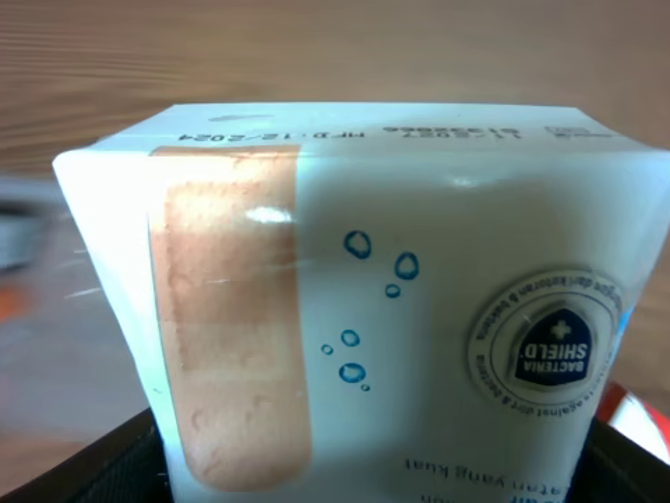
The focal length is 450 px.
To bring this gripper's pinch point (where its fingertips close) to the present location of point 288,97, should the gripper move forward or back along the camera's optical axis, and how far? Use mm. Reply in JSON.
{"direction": "forward", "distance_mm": 248}

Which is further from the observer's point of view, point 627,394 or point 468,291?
point 627,394

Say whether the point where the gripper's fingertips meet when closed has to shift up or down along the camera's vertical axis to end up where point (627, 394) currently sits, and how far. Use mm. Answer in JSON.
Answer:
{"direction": "down", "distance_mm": 60}

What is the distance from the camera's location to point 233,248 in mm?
67

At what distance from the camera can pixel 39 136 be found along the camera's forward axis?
0.378 meters

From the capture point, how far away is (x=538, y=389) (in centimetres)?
6.6

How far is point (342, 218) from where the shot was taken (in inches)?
2.48

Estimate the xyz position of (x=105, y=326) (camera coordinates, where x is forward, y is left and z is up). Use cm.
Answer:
(36.6, 18.0, -5.9)

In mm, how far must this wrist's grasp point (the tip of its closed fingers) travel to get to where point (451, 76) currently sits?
289

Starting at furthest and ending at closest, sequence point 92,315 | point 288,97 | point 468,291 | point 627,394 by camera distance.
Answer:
point 92,315
point 288,97
point 627,394
point 468,291

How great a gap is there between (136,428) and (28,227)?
1.149 ft

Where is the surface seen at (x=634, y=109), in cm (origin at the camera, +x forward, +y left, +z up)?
(29.9, -20.8, 9.8)

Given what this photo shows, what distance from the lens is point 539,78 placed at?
1.019ft

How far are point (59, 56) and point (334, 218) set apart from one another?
41.4 centimetres

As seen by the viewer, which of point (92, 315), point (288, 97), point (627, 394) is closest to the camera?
point (627, 394)

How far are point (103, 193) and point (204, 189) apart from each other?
1.5cm

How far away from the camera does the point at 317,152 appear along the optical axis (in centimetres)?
6.2

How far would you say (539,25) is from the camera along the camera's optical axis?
1.021 ft

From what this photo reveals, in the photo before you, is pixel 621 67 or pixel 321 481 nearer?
pixel 321 481

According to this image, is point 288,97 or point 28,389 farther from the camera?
point 28,389

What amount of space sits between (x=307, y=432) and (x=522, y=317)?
0.133 ft

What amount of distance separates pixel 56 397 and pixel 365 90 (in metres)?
0.342

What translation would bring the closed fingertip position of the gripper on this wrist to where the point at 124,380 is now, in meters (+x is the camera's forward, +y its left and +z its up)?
(0.268, 0.169, -0.067)

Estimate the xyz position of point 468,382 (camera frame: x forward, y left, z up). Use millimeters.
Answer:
(69, -21, -20)

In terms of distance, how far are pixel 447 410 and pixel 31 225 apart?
390mm

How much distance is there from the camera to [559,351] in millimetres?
62

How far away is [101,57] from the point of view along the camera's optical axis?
37.0 cm
